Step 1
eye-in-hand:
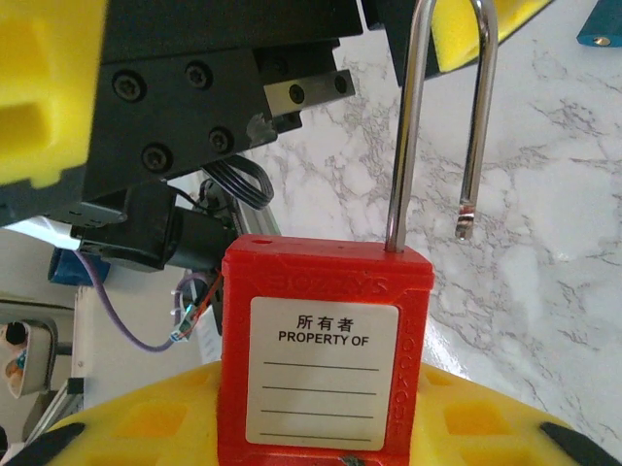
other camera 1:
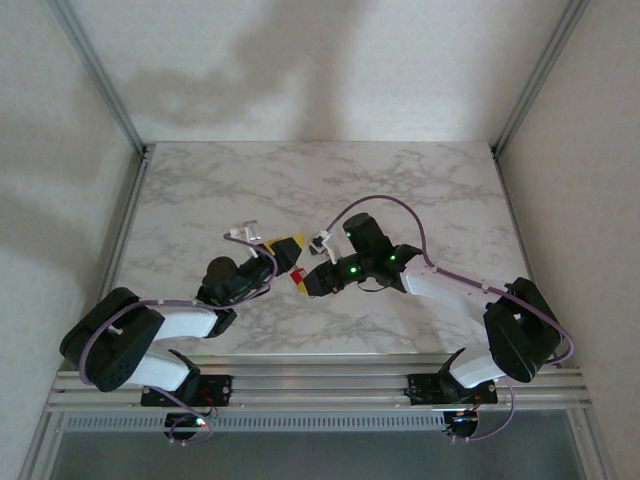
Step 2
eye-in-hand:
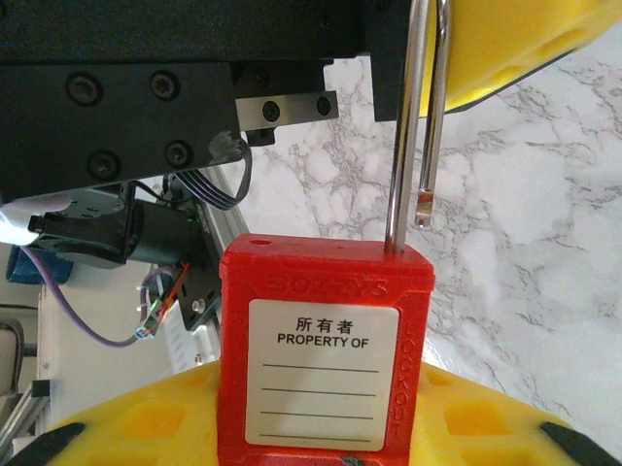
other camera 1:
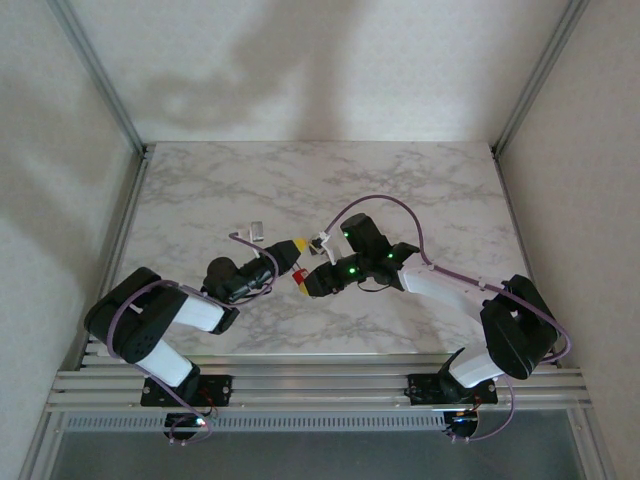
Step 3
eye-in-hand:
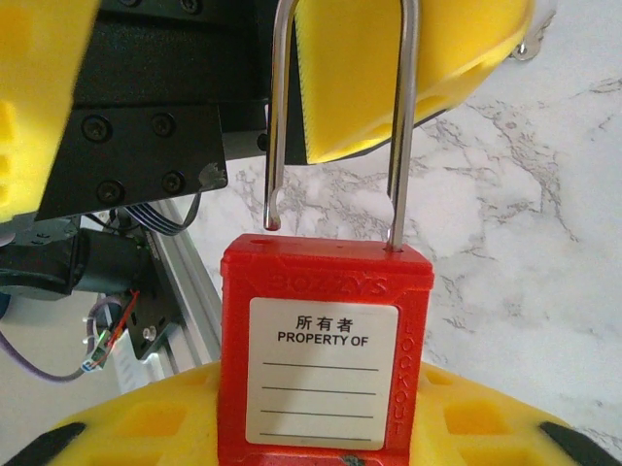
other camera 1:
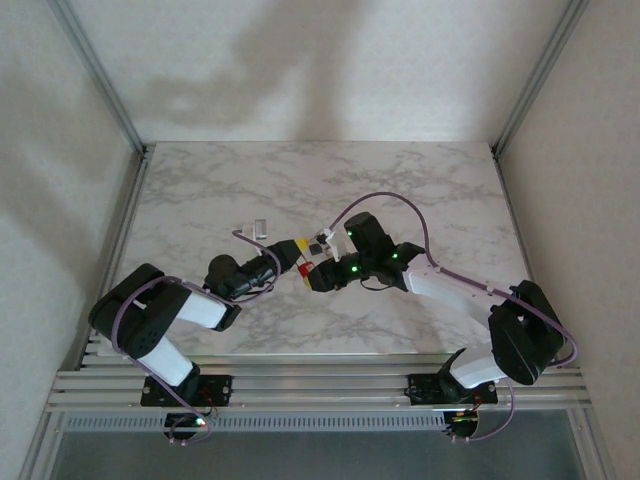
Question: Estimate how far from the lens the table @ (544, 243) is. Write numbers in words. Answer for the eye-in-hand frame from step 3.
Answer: Nineteen centimetres.

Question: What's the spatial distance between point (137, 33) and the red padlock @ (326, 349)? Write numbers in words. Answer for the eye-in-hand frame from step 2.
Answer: Seven centimetres.

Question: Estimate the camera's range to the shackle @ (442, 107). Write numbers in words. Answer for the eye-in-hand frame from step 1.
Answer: Twenty-seven centimetres.

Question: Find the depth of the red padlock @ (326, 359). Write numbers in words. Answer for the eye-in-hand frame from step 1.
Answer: Seven centimetres.

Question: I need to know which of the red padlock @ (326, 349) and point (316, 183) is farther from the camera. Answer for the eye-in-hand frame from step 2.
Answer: Point (316, 183).

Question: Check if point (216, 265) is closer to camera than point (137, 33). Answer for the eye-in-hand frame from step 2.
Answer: No.

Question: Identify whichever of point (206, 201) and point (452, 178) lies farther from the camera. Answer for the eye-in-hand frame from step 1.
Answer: Point (206, 201).

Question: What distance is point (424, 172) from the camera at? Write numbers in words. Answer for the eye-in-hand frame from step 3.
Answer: Twenty-four centimetres.

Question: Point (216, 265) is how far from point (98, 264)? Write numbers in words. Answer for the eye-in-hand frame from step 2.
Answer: Ten centimetres.

